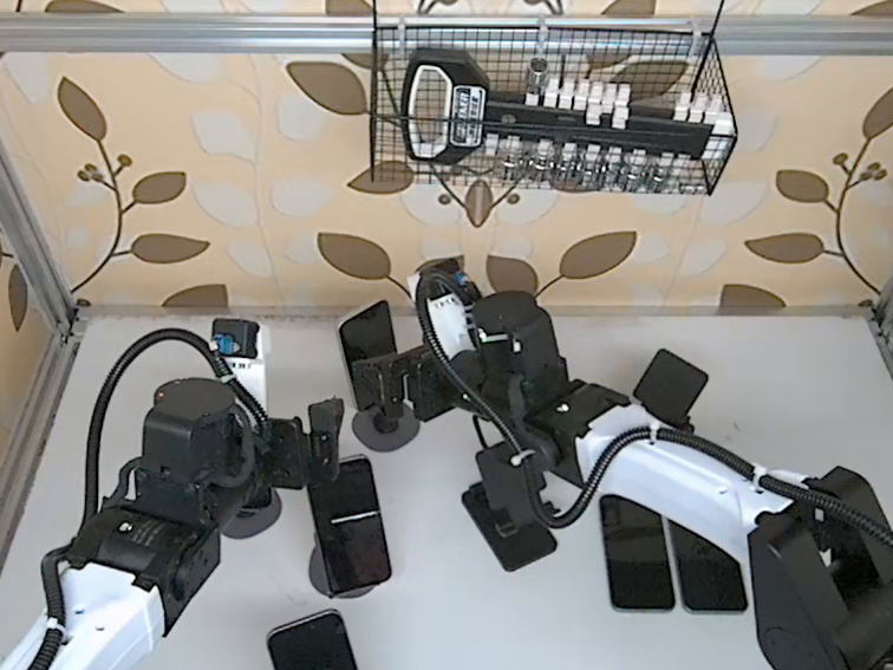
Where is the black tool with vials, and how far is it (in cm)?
(566, 128), 85.6 cm
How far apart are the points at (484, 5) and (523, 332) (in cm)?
42.5
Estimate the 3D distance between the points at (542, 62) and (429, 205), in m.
0.34
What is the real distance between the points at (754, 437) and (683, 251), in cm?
27.6
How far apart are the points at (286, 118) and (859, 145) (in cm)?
69.7
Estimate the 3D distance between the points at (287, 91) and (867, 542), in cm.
77.5
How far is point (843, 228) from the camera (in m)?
1.16
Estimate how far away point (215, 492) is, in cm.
64.4
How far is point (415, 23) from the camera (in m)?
0.93
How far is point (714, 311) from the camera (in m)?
1.26
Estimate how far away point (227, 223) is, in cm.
115.8
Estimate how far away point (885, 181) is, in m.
1.09
